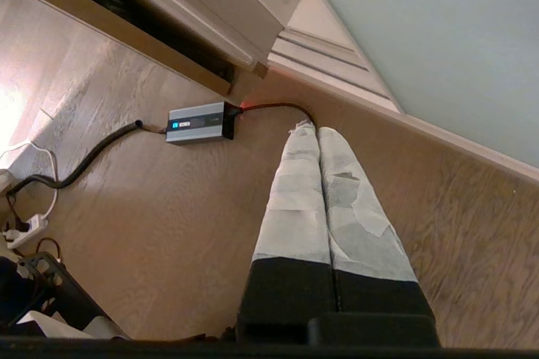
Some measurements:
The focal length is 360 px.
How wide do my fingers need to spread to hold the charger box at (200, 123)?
Approx. 0.114 m.
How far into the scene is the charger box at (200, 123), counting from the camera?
Approx. 1.073 m.
